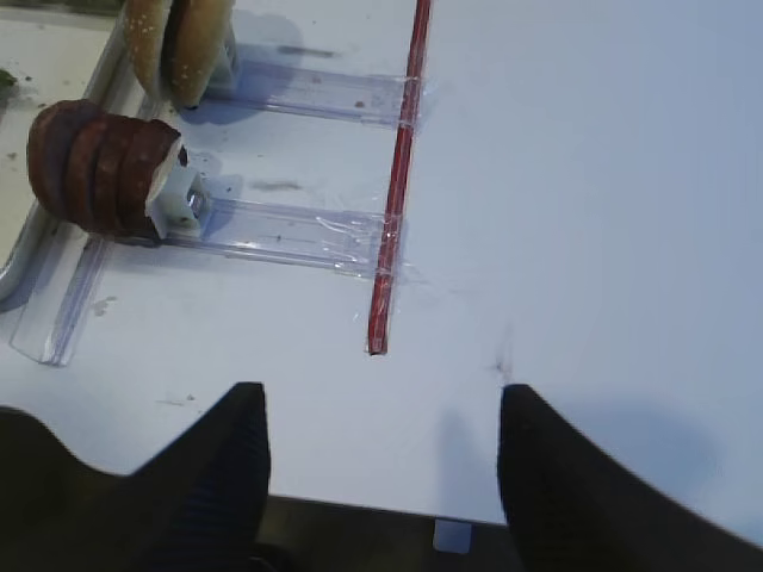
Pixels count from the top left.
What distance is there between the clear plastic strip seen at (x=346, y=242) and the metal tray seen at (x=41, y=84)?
22.8 centimeters.
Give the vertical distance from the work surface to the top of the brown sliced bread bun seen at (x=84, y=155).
6.5 centimeters.
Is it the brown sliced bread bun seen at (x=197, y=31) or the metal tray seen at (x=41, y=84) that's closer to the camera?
The brown sliced bread bun.
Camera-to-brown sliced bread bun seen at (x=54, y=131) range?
27.8 centimeters.
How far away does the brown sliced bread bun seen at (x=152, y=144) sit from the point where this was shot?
29.8 centimeters.
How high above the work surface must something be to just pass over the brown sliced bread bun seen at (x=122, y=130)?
6.2 centimeters.
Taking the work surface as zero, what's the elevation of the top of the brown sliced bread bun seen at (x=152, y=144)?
5.8 centimeters.
